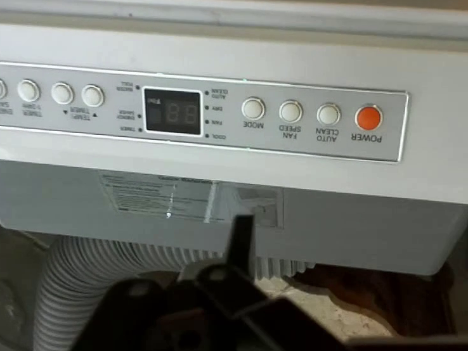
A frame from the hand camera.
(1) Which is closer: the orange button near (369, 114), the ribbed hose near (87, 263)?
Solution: orange button
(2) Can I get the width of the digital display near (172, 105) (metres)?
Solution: 0.040
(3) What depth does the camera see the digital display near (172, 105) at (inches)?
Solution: 12.6
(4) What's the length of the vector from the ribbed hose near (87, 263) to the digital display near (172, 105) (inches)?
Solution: 19.3
